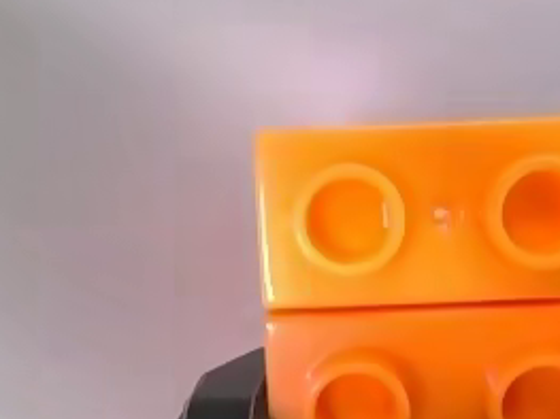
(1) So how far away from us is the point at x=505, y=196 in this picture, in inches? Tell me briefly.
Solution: From the viewpoint of this photo, the point at x=505, y=196 is 2.9 inches away.
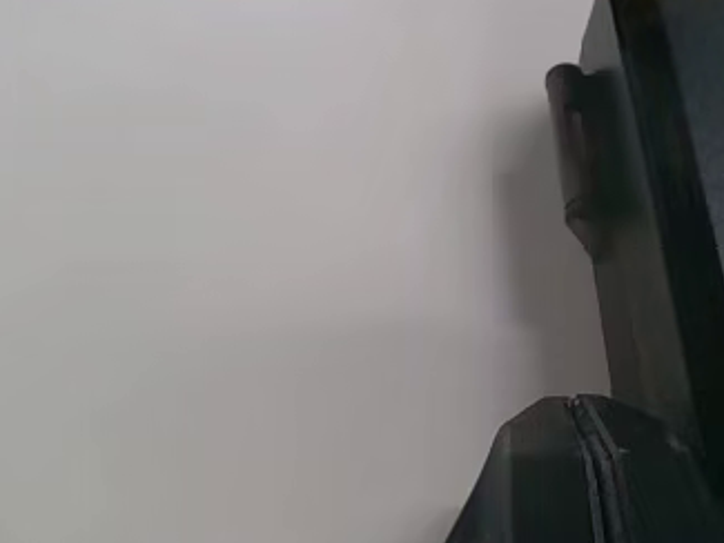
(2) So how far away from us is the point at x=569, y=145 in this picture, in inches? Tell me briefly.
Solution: From the viewpoint of this photo, the point at x=569, y=145 is 4.8 inches away.
